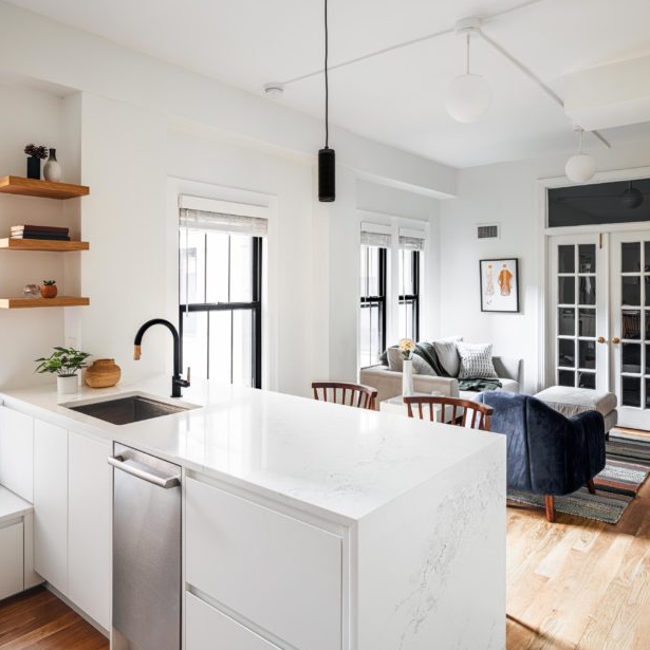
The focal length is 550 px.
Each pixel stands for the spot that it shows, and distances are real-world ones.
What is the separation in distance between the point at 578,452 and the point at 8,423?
3.16m

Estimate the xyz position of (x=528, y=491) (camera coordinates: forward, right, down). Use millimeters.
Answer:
(3306, 1229, 1006)

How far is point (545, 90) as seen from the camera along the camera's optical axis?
12.7 feet

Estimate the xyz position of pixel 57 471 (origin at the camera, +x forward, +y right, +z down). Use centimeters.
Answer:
(235, -114, 63)

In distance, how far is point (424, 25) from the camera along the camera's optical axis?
2.93 metres

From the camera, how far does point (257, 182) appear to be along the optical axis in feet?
13.7

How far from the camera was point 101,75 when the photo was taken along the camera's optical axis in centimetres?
303

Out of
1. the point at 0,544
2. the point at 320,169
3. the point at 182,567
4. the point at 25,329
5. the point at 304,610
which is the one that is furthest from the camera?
the point at 320,169

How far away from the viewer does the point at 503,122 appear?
182 inches

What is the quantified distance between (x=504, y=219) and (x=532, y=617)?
15.4ft

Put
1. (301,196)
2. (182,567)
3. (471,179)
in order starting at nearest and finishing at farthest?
(182,567)
(301,196)
(471,179)

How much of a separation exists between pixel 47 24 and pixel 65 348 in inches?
66.4

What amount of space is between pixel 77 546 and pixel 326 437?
117cm

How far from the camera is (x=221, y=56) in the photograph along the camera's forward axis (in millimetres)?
3277

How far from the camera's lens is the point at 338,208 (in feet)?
15.1

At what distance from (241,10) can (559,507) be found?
3478 mm

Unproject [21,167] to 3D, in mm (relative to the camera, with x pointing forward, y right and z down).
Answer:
(2934, -1619, -841)

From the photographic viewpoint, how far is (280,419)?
2.20 meters

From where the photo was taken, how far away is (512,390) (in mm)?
5634

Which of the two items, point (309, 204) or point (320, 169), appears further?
point (309, 204)

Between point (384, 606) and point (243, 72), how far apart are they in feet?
10.6

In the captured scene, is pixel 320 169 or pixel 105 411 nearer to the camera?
pixel 105 411

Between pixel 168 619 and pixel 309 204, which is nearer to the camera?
pixel 168 619
